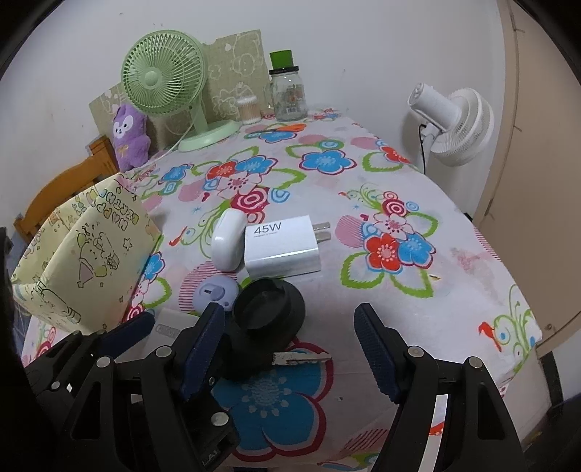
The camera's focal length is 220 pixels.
**Question:** will need to grip the white adapter seen at (283, 248), how wide is it
Roughly is fine.
**Answer:** Roughly 6 cm

**Question:** What's the depth to the flower-patterned cloth seen at (402, 251)? Roughly is fine.
**Answer:** Roughly 17 cm

